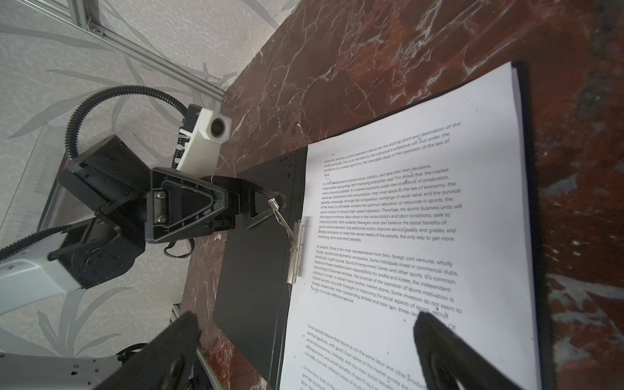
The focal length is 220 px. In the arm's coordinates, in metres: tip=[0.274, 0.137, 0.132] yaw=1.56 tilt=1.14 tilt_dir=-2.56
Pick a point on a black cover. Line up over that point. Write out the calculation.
Black cover: pixel (252, 304)
Where the gripper would land: (425, 307)
Offset right in the image ~ -0.271 m
Offset up in the image ~ -0.005 m
Image right, in the arm's axes = (cos(yaw), sin(yaw)) = (cos(1.56), sin(1.56)) = (0.011, 1.000)
Image up, in the arm's axes = (-sin(yaw), cos(yaw)) = (-1.000, 0.011)
Move = offset right * image right + offset up * image up = -0.271 * (0.011, 1.000) + (-0.005) * (-1.000, 0.011) = (0.002, -0.271) m
Goal = tip + move = (0.274, 0.137) + (0.002, -0.271) = (0.276, -0.134) m
Distance to move = sqrt(0.002**2 + (-0.271)**2) = 0.271 m
Already lined up (within 0.02 m)? 0.271 >= 0.02, so no
